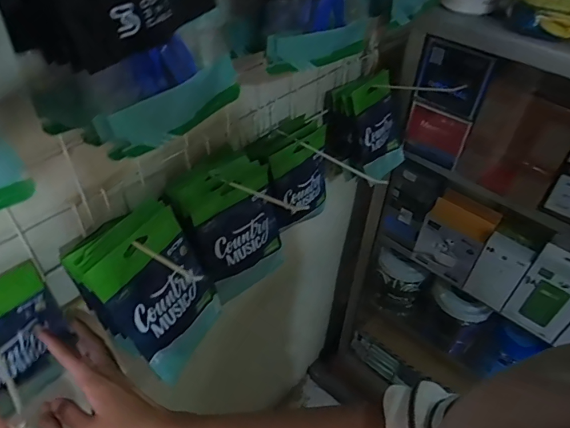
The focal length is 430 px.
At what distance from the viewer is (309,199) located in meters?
0.588

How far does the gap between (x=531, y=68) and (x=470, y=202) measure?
0.279 meters

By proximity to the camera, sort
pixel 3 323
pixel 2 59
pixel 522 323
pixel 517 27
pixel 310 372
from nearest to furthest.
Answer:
pixel 2 59
pixel 3 323
pixel 517 27
pixel 522 323
pixel 310 372

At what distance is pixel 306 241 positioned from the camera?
87.1 cm

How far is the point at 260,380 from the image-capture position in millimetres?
1049

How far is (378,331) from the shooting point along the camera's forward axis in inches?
44.83

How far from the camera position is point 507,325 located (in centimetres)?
82.0

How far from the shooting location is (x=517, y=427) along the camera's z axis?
22.1 centimetres

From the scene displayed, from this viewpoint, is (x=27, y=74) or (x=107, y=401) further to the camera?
(x=107, y=401)

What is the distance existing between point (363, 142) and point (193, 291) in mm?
358

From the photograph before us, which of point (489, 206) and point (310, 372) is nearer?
point (489, 206)

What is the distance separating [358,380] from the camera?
1263 mm

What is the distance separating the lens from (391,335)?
1.105 m

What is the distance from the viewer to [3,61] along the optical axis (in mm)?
295

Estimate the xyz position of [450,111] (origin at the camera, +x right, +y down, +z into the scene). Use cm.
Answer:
(25.9, -16.1, 68.6)

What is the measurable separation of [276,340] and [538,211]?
61.2cm

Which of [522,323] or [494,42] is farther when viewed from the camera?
[522,323]

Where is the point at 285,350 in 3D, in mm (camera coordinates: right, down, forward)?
(-1, 327, 1041)

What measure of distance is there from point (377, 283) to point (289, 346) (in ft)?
0.856

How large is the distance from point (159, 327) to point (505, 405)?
0.295 m

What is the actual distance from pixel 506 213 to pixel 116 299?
0.678 m

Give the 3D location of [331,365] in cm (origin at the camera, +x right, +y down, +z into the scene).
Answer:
(13.9, 45.6, 131.3)

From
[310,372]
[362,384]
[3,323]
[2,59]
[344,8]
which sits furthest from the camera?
[310,372]
